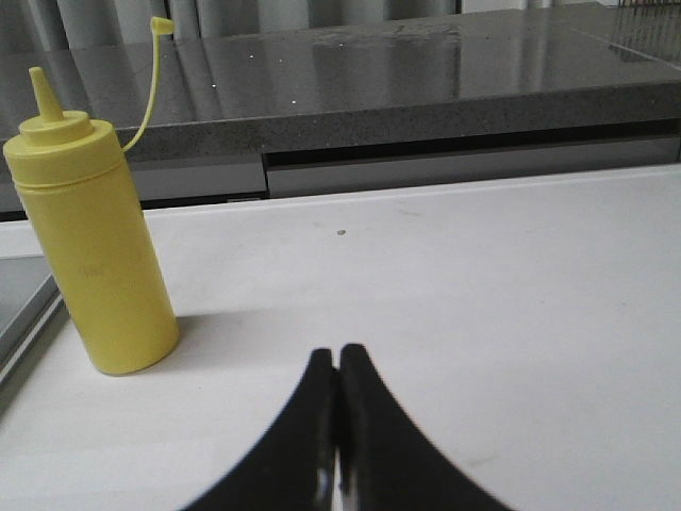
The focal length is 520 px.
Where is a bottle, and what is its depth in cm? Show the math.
Location: (75, 185)
Edge pixels: (30, 70), (146, 366)
Size in the image = sqrt((146 - 30)**2 + (366 - 70)**2) = 318 px
True size ~ 20.1 cm
Distance = focal length * true size / size in the image = 520 * 20.1 / 318 = 32.9 cm
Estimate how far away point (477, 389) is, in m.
0.33
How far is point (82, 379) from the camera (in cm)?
36.8
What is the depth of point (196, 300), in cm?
43.8
